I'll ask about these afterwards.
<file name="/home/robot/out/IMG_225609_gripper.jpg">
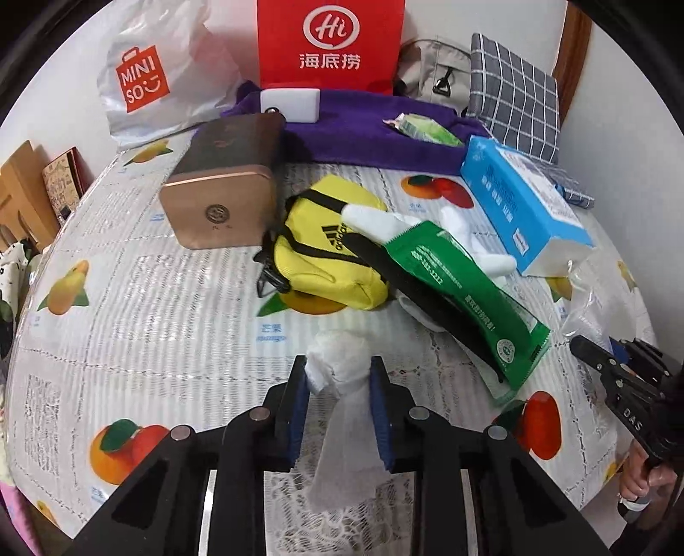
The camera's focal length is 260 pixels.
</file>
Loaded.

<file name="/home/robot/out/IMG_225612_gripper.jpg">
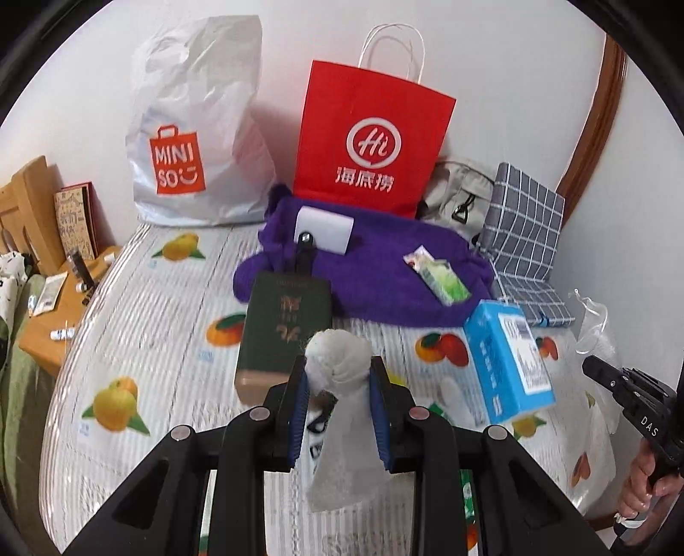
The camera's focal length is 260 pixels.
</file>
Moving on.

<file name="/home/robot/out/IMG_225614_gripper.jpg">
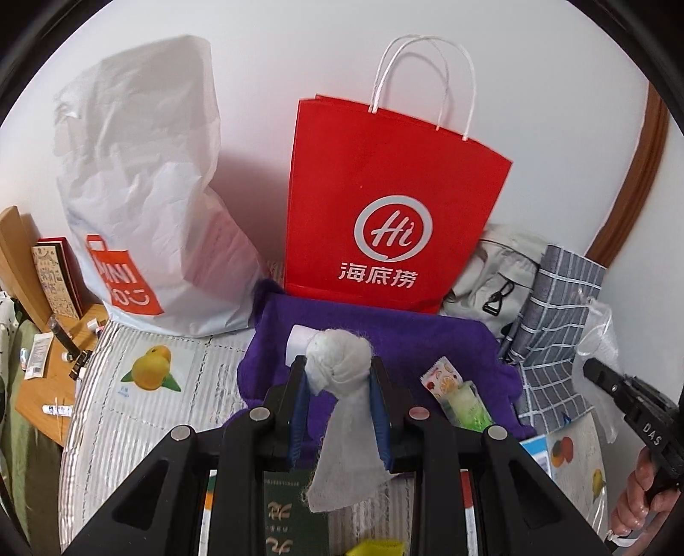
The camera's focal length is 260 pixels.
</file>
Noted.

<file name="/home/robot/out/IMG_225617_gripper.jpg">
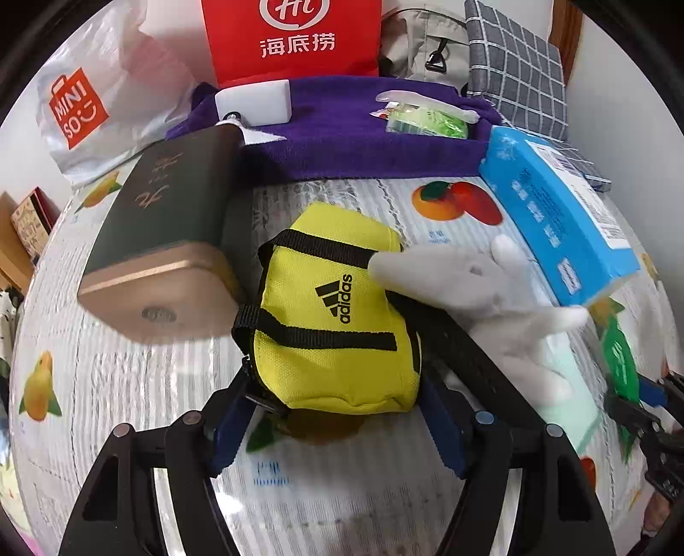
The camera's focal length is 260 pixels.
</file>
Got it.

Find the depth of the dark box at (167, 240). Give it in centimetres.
I'd say 8.3 cm.

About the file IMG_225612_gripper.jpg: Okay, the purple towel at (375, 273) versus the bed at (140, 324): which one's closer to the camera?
The bed, it seems.

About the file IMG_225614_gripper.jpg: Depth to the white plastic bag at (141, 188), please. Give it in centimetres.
Close to 14.1 cm.

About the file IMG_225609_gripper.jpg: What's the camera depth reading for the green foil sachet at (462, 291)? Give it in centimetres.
Somewhere near 14.3 cm.

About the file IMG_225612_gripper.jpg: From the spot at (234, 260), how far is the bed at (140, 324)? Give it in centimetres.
About 15.8 cm, straight-line.

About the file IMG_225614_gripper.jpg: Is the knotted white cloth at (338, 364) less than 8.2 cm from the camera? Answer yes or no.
no

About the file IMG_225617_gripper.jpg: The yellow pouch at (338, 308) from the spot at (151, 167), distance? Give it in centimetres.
approx 13.5 cm

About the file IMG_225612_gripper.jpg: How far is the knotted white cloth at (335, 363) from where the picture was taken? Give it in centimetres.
Somewhere near 12.4 cm.

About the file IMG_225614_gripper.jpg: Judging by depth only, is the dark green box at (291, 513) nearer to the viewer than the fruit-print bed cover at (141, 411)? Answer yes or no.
yes

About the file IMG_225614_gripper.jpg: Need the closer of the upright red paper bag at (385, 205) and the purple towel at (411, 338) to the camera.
Pretty sure it's the upright red paper bag.

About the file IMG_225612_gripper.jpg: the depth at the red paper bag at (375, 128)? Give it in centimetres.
About 33.5 cm from the camera.

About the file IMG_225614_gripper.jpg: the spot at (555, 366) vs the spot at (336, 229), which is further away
The spot at (555, 366) is the more distant one.

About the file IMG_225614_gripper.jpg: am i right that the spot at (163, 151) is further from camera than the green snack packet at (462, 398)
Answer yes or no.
no

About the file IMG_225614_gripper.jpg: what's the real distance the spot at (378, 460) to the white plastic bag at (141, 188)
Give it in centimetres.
Best guess: 22.9 cm.

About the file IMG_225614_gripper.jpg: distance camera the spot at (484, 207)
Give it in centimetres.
That's 24.9 cm.

